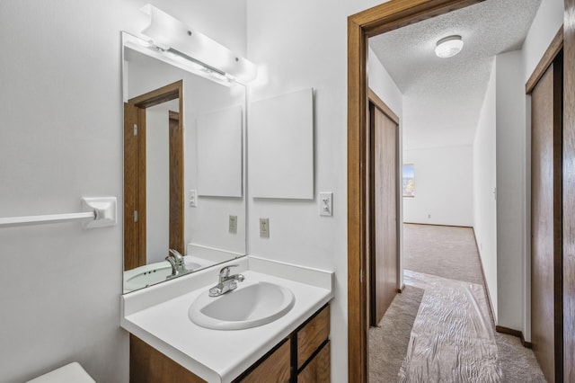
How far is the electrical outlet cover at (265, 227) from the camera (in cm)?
152.5
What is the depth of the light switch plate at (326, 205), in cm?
130.3
